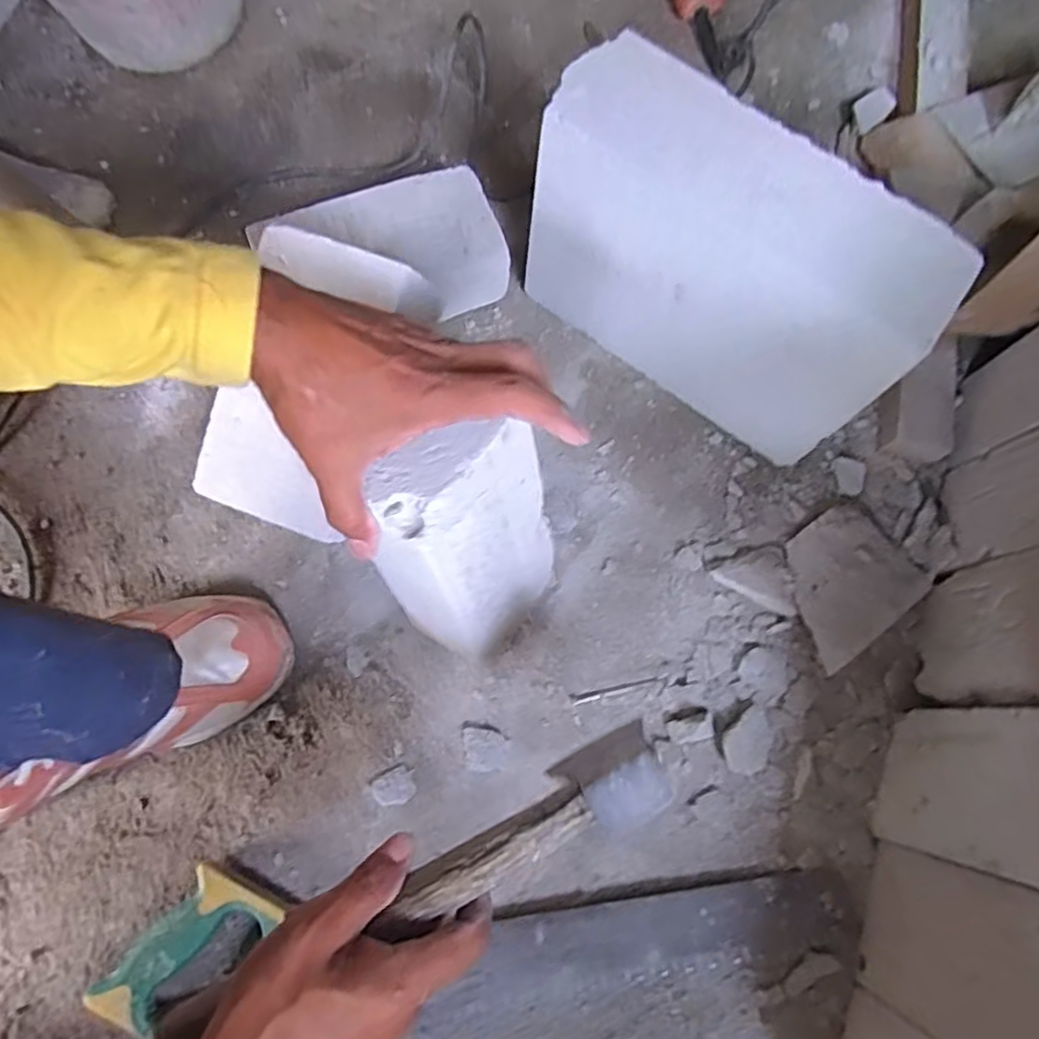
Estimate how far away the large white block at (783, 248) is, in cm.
54.9
